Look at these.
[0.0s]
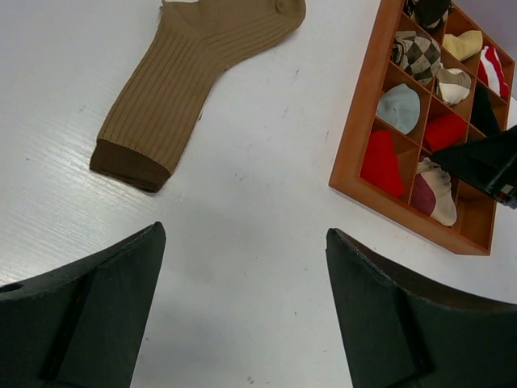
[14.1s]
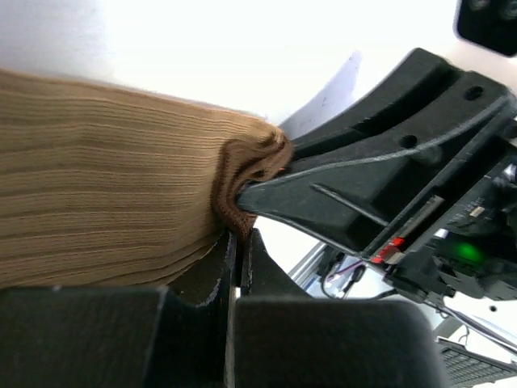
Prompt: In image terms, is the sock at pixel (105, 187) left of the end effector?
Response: Yes.

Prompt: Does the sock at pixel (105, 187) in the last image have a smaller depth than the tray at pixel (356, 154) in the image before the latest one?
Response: Yes.

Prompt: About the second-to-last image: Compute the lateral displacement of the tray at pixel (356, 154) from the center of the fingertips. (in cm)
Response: Right: 11.8 centimetres.

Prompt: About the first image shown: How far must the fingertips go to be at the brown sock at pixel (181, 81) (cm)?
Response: About 23.6 centimetres.

